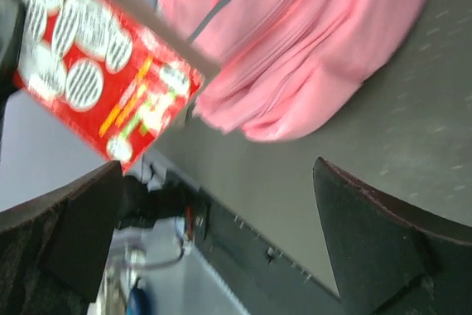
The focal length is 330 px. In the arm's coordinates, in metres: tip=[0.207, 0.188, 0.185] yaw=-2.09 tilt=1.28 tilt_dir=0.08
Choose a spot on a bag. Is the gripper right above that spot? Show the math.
Bag: pixel (302, 6)
Going straight down, the gripper lands at: (429, 155)
Gap right in the picture ~ -0.065 m
Gap up in the picture ~ 0.120 m
Picture right, in the arm's axes = (cos(yaw), sin(yaw)) = (cos(-2.09), sin(-2.09)) = (-0.496, -0.868)
Picture up, in the arm's axes = (-sin(yaw), cos(yaw)) = (0.868, -0.496)
Move = gap right * picture right + gap up * picture up = -0.065 * (-0.496, -0.868) + 0.120 * (0.868, -0.496) = (0.136, -0.003) m
Target = tip + move = (0.207, 0.188) + (0.136, -0.003) = (0.343, 0.185) m
Distance to move = sqrt(0.136**2 + (-0.003)**2) = 0.136 m
Lined up (within 0.02 m)? 0.136 >= 0.02, so no
